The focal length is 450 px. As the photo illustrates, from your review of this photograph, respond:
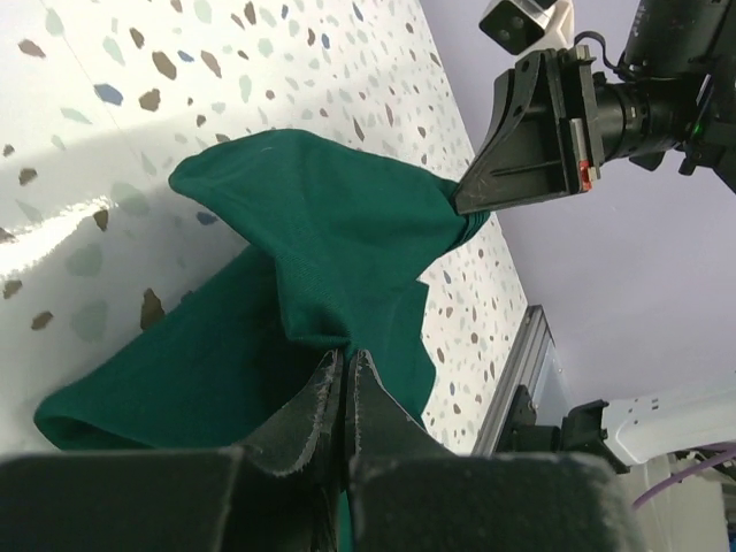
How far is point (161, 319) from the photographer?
0.861 feet

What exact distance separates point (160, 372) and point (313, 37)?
34.5cm

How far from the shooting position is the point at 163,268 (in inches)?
10.85

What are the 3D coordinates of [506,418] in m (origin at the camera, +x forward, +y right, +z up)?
(0.637, 0.187, -0.197)

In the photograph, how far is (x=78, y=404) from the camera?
0.215 meters

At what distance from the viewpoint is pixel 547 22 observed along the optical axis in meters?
0.318

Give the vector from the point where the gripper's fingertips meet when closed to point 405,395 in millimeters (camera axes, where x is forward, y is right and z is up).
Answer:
(259, 35, -80)

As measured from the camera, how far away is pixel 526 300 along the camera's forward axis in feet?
2.661

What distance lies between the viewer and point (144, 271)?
10.44 inches

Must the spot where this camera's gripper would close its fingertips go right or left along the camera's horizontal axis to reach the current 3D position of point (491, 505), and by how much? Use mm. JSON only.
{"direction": "right", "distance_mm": 16}

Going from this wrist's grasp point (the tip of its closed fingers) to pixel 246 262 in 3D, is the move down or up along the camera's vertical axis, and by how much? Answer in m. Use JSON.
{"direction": "up", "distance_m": 0.036}

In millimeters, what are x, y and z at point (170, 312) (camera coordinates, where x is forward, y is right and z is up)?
(266, -122, -19)

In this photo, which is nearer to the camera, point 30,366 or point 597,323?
point 30,366

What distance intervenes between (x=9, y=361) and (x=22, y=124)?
0.120 metres

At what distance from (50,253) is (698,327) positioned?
868 mm

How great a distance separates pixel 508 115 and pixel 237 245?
213 millimetres

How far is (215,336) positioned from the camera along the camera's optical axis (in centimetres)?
27.5

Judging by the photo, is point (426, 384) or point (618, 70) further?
point (426, 384)

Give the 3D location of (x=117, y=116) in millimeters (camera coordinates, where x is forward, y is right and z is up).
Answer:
(267, -155, 98)

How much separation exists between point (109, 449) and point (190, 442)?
0.039 meters

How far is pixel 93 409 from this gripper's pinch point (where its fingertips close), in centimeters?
15.2

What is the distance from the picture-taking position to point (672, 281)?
2.338 ft

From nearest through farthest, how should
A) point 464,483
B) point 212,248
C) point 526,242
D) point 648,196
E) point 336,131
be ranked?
point 464,483
point 212,248
point 336,131
point 648,196
point 526,242

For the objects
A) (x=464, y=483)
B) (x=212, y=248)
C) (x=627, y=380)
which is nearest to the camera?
(x=464, y=483)

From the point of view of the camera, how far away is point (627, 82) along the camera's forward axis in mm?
334

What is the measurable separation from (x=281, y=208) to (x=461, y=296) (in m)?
0.444

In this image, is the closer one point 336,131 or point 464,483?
point 464,483
